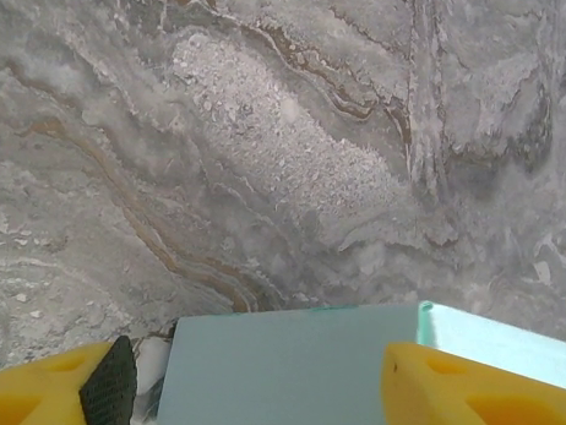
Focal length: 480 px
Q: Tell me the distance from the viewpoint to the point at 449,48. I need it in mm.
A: That's 342 mm.
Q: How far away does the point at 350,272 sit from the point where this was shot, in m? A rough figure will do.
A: It's 0.25 m away.
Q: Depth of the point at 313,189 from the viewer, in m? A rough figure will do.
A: Estimated at 0.24 m.
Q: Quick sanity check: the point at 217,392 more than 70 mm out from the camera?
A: yes
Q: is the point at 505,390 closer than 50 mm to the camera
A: no
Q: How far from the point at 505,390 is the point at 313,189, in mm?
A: My estimate is 168 mm.
